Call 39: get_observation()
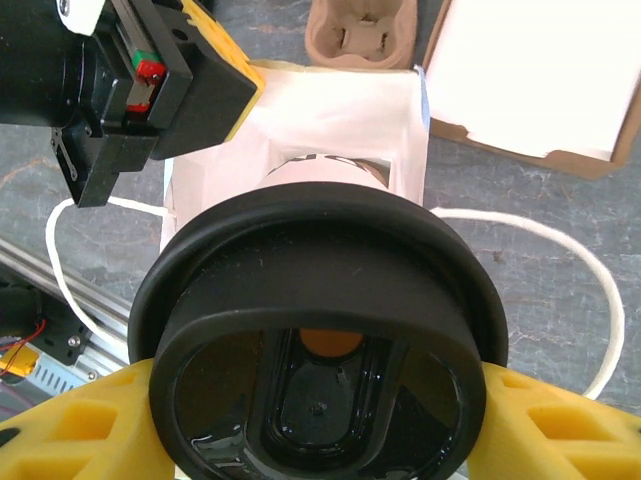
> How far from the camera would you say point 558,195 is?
Approximately 42.0 cm
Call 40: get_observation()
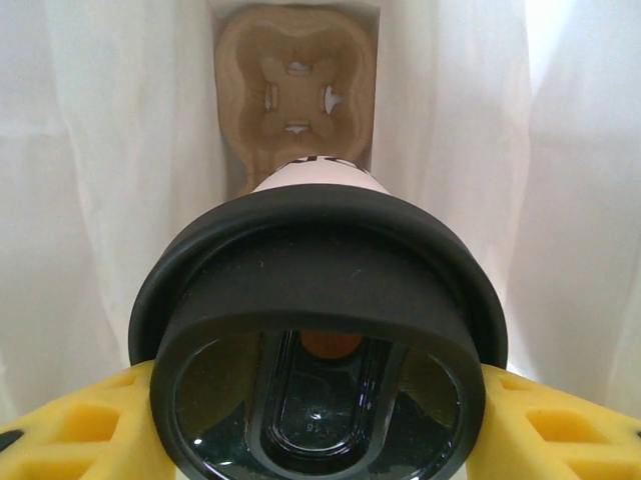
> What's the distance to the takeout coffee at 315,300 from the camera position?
Approximately 6.2 cm
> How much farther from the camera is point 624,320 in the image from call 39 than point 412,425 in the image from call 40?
31.8 cm
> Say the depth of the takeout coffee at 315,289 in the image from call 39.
Approximately 6.6 cm
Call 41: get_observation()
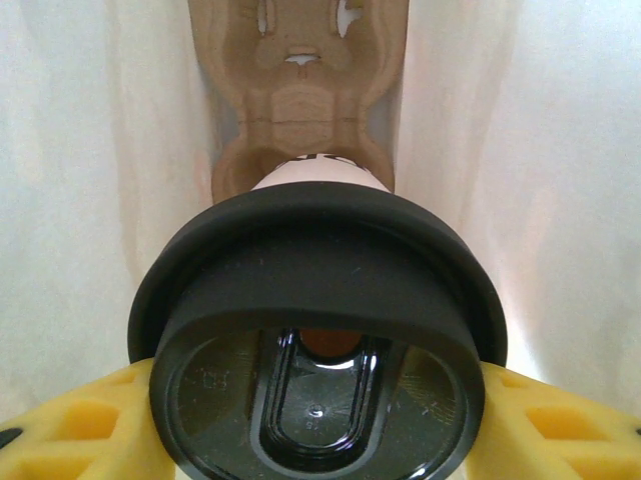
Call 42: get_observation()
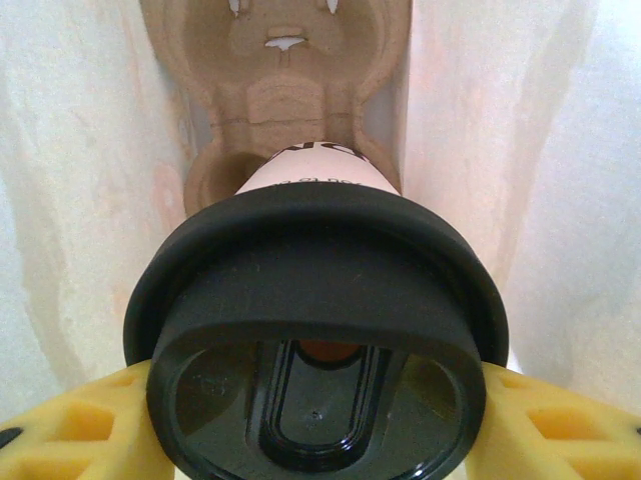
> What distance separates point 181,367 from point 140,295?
Approximately 2.1 cm
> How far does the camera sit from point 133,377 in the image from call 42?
Approximately 7.7 cm
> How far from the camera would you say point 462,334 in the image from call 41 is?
Approximately 7.1 cm
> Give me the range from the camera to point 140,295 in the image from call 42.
Approximately 7.8 cm
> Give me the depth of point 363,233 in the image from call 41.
Approximately 7.8 cm
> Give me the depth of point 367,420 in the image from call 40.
Approximately 8.1 cm
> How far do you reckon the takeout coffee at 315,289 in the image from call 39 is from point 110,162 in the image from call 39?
Approximately 10.8 cm
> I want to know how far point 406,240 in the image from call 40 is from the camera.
Approximately 7.6 cm
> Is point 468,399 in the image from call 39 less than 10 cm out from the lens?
Yes
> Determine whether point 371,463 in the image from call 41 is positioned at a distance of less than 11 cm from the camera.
Yes
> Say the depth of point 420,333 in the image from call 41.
Approximately 6.6 cm
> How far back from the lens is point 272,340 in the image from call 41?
Approximately 7.3 cm
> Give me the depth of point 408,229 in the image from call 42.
Approximately 7.4 cm
